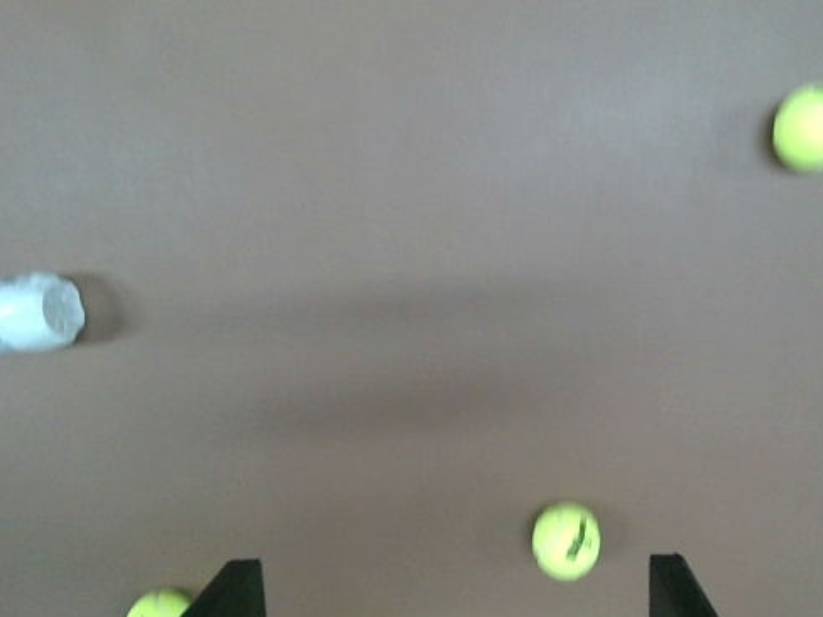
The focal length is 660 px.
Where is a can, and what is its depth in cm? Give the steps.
Position in the image: (16, 313)
Endpoints: (17, 275), (22, 351)
Span in pixels = sqrt((22 - 17)^2 + (351 - 275)^2) = 76 px
True span ≈ 7.3 cm
Depth = focal length * true span / span in pixels = 660 * 7.3 / 76 = 63.4 cm
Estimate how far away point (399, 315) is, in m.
0.66
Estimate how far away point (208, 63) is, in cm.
61.6
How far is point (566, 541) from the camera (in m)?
0.64
